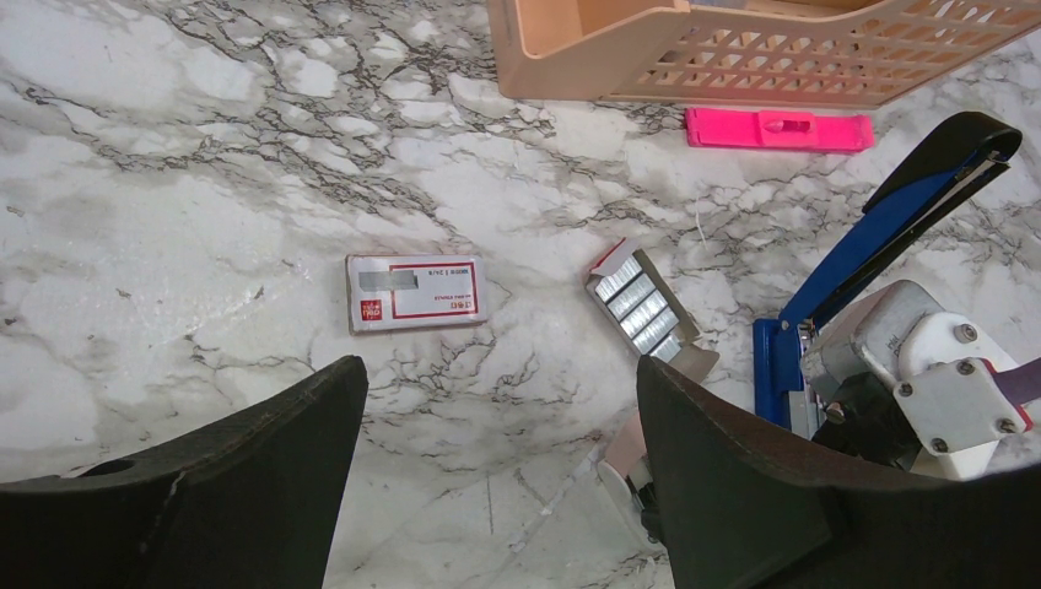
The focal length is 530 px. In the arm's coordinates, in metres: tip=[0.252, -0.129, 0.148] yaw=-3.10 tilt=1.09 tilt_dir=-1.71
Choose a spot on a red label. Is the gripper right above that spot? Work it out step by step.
Red label: pixel (371, 311)
Spot straight below the gripper: (422, 383)
Error right in the image ≈ -0.029 m
Error up in the image ≈ 0.033 m
Image right, in the arm's axes = (cos(yaw), sin(yaw)) = (cos(-3.10), sin(-3.10)) = (-0.999, -0.042)
Image up, in the arm's axes = (-sin(yaw), cos(yaw)) = (0.042, -0.999)
Move = error right × image right + error up × image up = -0.029 × (-0.999, -0.042) + 0.033 × (0.042, -0.999) = (0.030, -0.032) m
Target = tip + move = (0.252, -0.129) + (0.030, -0.032) = (0.282, -0.161) m
Distance to move = √(0.030² + (-0.032)²) = 0.044 m
Lined up (within 0.02 m)? 0.044 ≥ 0.02, so no
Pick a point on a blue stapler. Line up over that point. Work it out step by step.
Blue stapler: pixel (859, 239)
Spot straight below the gripper: (422, 383)
Error right in the image ≈ 0.223 m
Error up in the image ≈ 0.077 m
Image right, in the arm's axes = (cos(yaw), sin(yaw)) = (cos(-3.10), sin(-3.10)) = (-0.999, -0.042)
Image up, in the arm's axes = (-sin(yaw), cos(yaw)) = (0.042, -0.999)
Move = error right × image right + error up × image up = 0.223 × (-0.999, -0.042) + 0.077 × (0.042, -0.999) = (-0.220, -0.086) m
Target = tip + move = (0.252, -0.129) + (-0.220, -0.086) = (0.032, -0.215) m
Distance to move = √((-0.220)² + (-0.086)²) = 0.236 m
Lined up to begin with (within 0.02 m)? 0.236 ≥ 0.02, so no
